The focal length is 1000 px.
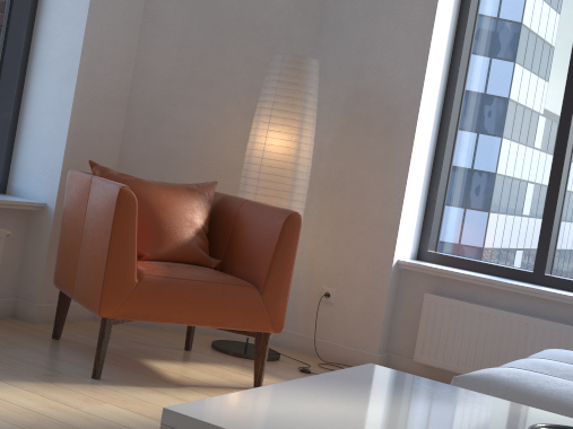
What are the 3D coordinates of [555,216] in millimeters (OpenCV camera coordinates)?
(1369, 4, 5323)

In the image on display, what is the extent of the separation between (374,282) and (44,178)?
1.80 metres

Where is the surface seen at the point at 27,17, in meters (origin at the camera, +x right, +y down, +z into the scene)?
(-1.32, -1.01, 4.98)

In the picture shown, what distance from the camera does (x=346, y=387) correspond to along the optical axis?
2.57 metres

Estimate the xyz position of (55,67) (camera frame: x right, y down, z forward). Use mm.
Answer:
(-1161, -744, 4948)

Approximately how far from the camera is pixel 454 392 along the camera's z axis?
9.15ft

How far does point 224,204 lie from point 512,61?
187cm

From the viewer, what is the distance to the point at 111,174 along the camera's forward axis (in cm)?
447

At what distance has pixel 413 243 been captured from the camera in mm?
5547

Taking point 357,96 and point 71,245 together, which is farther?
point 357,96

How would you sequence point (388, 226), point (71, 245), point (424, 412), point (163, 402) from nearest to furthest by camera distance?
point (424, 412) → point (163, 402) → point (71, 245) → point (388, 226)

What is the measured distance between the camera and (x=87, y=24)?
489cm

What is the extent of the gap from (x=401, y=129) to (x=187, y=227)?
1.46 meters

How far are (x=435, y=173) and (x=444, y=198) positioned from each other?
180 millimetres

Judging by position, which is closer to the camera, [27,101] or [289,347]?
[27,101]

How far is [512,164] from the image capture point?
555cm

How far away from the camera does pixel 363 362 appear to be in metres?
5.37

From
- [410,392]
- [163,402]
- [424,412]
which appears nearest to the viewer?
[424,412]

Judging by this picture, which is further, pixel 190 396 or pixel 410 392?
pixel 190 396

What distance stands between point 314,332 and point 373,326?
1.12 feet

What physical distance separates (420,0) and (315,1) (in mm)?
592

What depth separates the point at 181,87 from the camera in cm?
537

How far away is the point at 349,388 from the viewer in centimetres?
257
